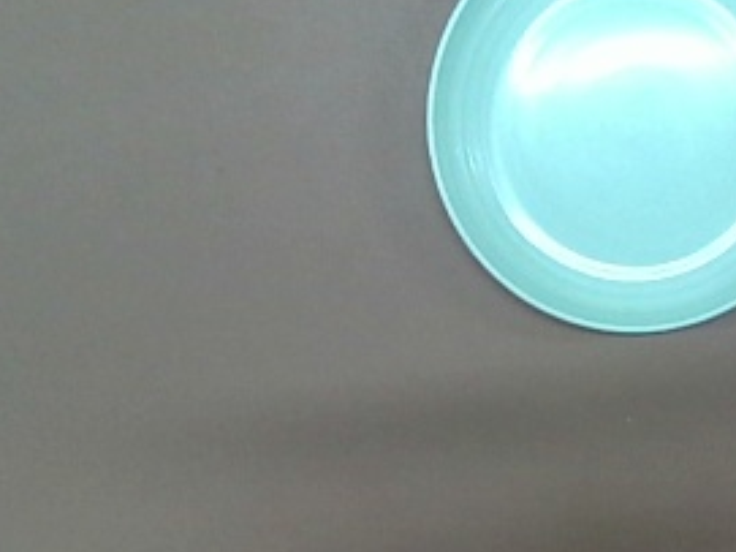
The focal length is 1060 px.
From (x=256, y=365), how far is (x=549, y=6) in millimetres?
233

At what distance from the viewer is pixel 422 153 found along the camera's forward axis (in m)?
0.537

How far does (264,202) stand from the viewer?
556 millimetres

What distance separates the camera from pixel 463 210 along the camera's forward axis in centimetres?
51.3

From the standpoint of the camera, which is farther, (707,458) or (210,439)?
(210,439)

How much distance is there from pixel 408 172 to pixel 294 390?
5.02 inches

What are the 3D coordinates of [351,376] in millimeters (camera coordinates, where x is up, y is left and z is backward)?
(-53, 8, -556)

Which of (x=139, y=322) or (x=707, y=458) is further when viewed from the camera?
(x=139, y=322)

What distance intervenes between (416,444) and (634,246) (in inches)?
6.03

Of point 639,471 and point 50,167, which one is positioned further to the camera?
point 50,167

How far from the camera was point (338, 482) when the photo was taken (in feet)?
1.850

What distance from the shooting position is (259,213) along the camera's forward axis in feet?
1.828

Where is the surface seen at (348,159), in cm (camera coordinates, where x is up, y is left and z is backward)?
(5.7, 0.8, -54.5)

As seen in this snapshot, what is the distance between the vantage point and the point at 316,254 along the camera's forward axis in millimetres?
554

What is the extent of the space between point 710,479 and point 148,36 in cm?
35.8

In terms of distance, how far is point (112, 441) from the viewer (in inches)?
23.04

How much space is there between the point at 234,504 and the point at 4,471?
0.411ft

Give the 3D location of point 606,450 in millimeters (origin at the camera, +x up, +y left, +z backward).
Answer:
(-90, -124, -534)

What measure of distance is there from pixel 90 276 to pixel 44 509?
13.2 cm

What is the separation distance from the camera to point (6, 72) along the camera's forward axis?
57.4cm

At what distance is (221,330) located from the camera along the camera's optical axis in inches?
22.33
